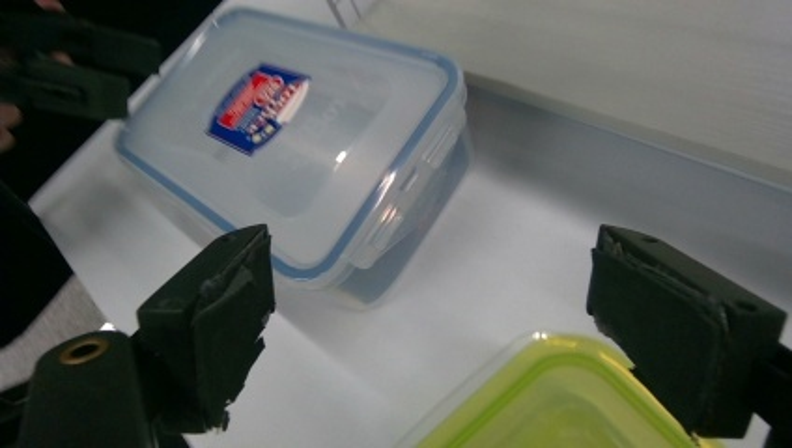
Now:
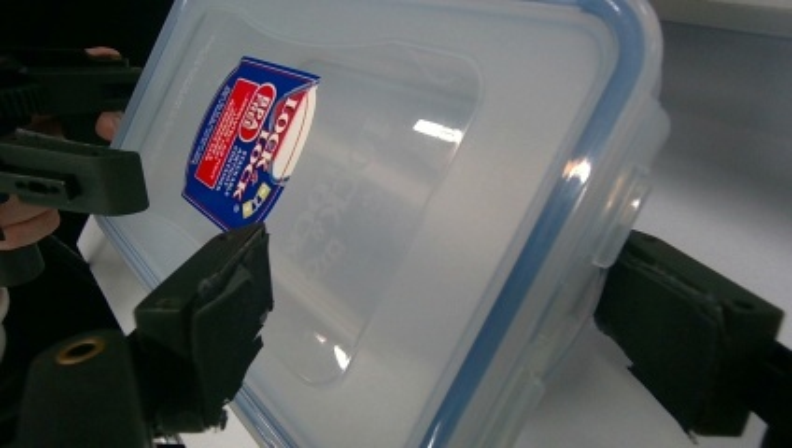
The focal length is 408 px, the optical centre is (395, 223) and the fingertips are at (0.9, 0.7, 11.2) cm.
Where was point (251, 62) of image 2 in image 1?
[266, 65]
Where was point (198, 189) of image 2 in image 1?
[220, 130]
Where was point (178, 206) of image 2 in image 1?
[201, 139]
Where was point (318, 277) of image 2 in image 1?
[290, 172]
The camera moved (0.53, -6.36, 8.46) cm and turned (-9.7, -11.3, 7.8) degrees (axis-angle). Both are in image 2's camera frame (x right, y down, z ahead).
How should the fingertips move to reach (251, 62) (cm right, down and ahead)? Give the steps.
In image 1: (266, 65)
Lens distortion: small
Corrected for the turn = (266, 65) rotated by (9.7, 11.3, -7.8) degrees = (318, 4)
Disparity in x = 318 - 251 = 67 px
Pixels from centre = 318 - 395 = -77 px
Depth = (focal length * move right - pixels from centre * move ahead) / disparity = (408 * 0.53 - (-77) * 8.46) / 67 = (216.24 - (-651.42)) / 67 = 867.66 / 67 = 13.0 cm
Right of the camera = (x - centre x) * depth / focal length = (251 - 395) * 13.0 / 408 = -4.6 cm
Down from the camera = (y - centre y) * depth / focal length = (62 - 223) * 13.0 / 408 = -5.1 cm
Offset = (right, down, depth) - fingertips = (-4.6, -5.1, 13.0) - (0.9, 0.7, 11.2) = (-5.5, -5.8, 1.8) cm
Between the fingers? no
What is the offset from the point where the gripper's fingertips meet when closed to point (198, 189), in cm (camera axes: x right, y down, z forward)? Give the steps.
In image 1: (220, 130)
Lens distortion: small
Corrected for the turn = (220, 130) rotated by (9.7, 11.3, -7.8) degrees = (288, 82)
Disparity in y = 82 - 189 = -107 px
Pixels from centre = 82 - 223 = -141 px
Depth = (focal length * move down - pixels from centre * move ahead) / disparity = (408 * (-6.36) - (-141) * 8.46) / (-107) = (-2594.88 - (-1192.86)) / (-107) = -1402.02 / (-107) = 13.1 cm
Right of the camera = (x - centre x) * depth / focal length = (198 - 395) * 13.1 / 408 = -6.3 cm
Down from the camera = (y - centre y) * depth / focal length = (189 - 223) * 13.1 / 408 = -1.1 cm
Offset = (right, down, depth) - fingertips = (-6.3, -1.1, 13.1) - (0.9, 0.7, 11.2) = (-7.2, -1.8, 1.9) cm
Between the fingers? no
